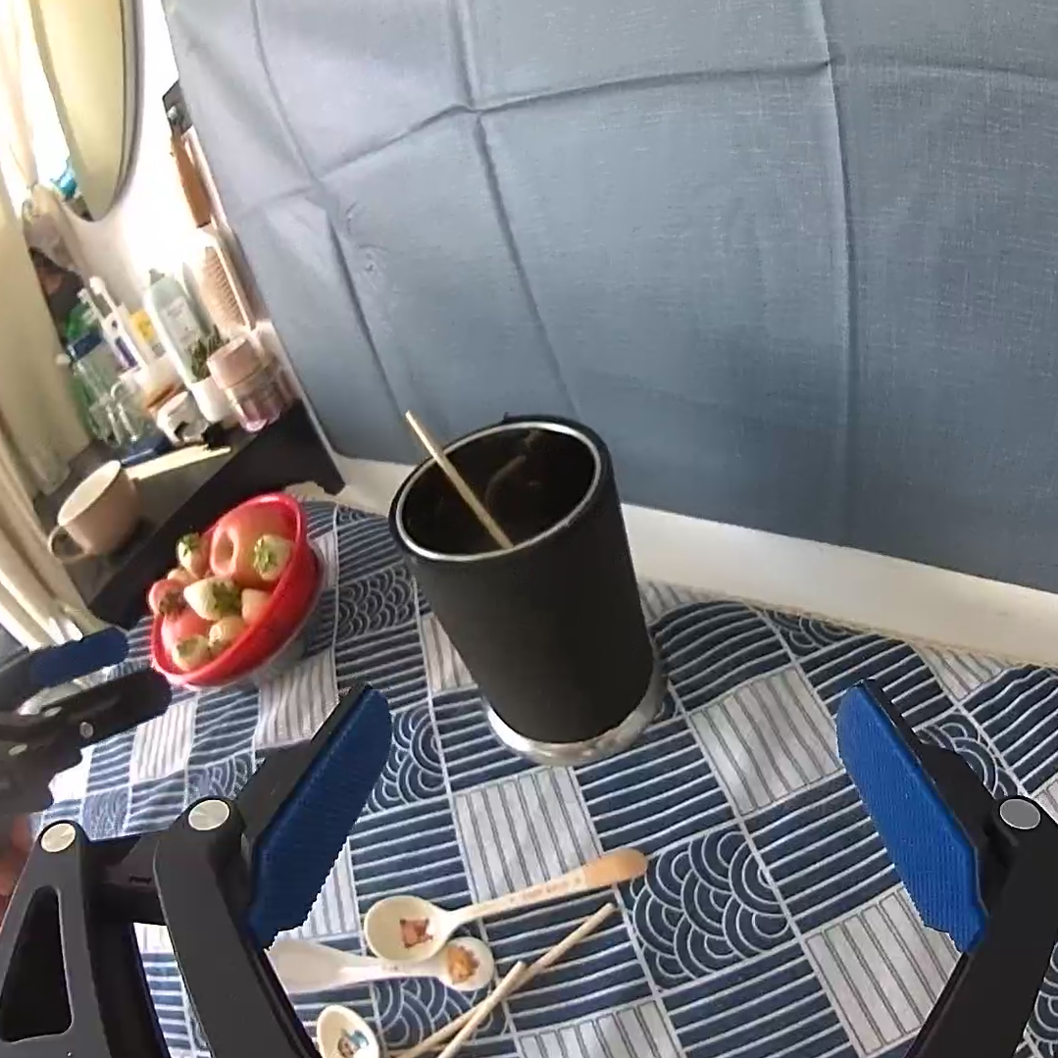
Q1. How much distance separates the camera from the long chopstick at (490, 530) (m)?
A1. That's 0.310 m.

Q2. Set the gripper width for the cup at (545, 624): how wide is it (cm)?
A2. Roughly 9.3 cm.

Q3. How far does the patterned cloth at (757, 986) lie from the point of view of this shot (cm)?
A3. Around 21.4 cm.

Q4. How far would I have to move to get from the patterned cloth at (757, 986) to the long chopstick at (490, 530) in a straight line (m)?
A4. ~0.267 m

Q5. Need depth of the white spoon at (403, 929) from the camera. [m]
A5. About 0.257 m.

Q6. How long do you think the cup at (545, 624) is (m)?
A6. Around 0.193 m, longest side.

